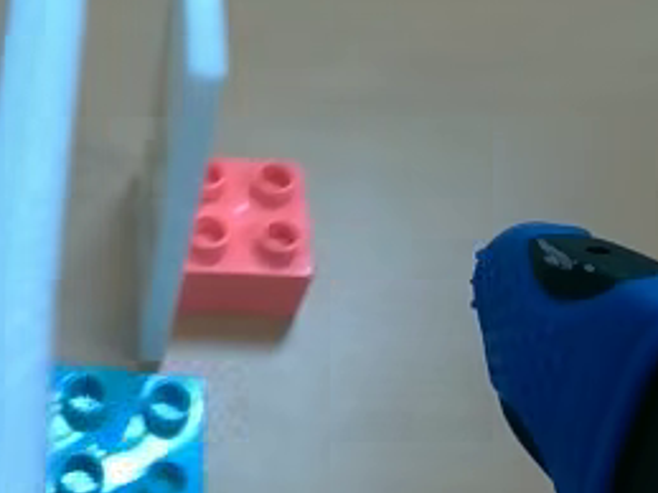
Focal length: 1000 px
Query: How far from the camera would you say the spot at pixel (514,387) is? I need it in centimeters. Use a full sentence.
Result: The distance from the camera to the spot at pixel (514,387) is 11.3 centimeters.
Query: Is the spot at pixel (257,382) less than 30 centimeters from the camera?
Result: yes
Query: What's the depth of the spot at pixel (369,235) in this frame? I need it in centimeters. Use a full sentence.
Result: From the viewpoint of this photo, the spot at pixel (369,235) is 27.6 centimeters away.
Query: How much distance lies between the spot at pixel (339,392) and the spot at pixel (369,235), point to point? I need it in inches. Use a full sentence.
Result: As the crow flies, the spot at pixel (339,392) to the spot at pixel (369,235) is 1.9 inches.
